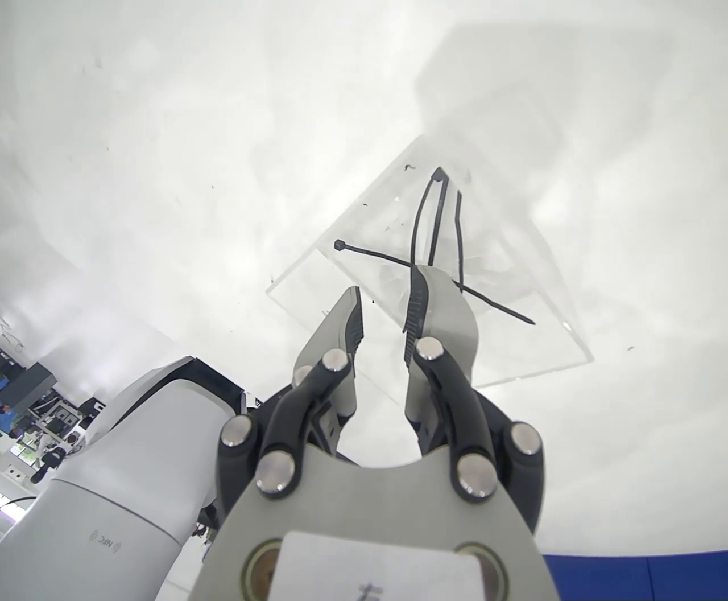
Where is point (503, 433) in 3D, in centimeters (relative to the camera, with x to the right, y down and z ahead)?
(3.2, 3.7, 7.0)

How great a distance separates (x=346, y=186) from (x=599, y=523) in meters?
0.381

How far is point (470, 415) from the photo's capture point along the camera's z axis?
70 millimetres

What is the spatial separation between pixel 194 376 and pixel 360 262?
0.536 m

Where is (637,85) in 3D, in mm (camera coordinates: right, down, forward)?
(74, -59, 74)

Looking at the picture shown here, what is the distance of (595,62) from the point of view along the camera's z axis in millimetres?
74

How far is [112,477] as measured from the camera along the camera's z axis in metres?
0.326

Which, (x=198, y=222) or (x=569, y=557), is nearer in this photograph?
(x=198, y=222)

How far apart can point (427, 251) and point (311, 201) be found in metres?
0.060

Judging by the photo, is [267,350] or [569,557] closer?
[267,350]

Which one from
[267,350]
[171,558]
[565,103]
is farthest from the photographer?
[171,558]

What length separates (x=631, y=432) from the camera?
6.32 inches

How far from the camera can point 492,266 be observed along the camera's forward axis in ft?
0.402

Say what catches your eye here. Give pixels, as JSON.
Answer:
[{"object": "glossy see-through plastic plate", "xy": [511, 342]}]

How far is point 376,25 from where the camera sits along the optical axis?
84 millimetres

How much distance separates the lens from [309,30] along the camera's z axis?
0.291 feet

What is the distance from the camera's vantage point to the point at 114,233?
19.5cm
